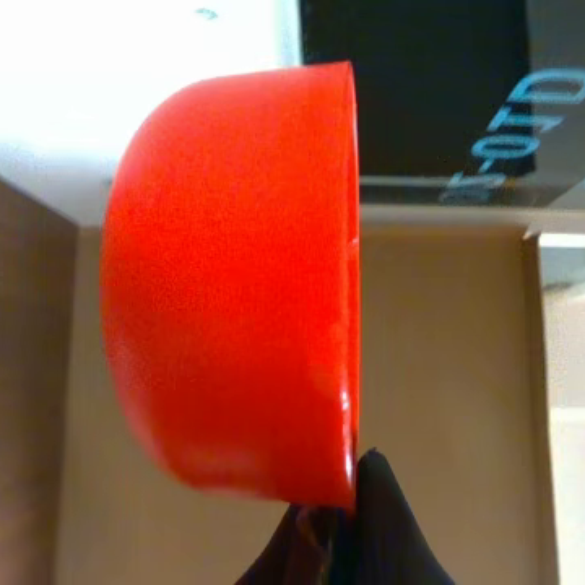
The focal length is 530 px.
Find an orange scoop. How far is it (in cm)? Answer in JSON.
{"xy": [231, 229], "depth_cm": 6.9}
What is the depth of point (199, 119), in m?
0.077
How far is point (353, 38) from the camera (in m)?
0.467
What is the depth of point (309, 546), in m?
0.062
